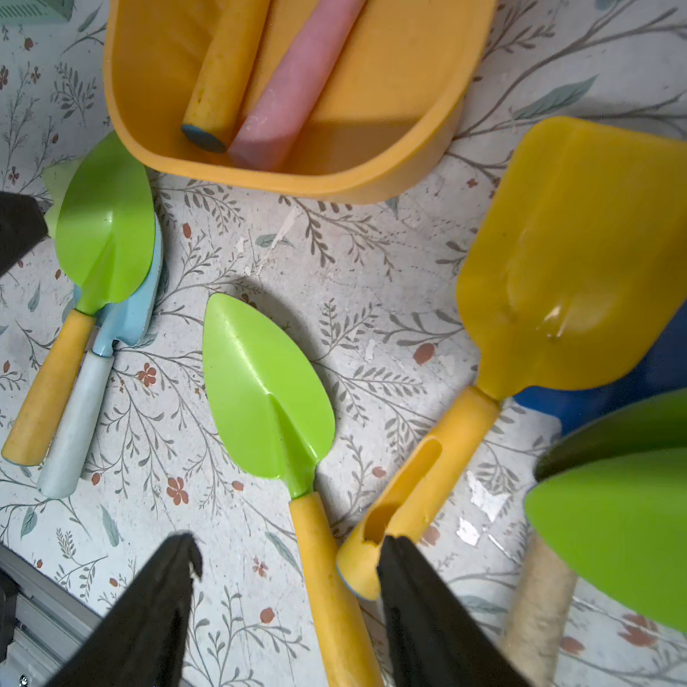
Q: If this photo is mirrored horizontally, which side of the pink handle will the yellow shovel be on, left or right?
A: Left.
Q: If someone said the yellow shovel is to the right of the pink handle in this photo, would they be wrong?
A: No.
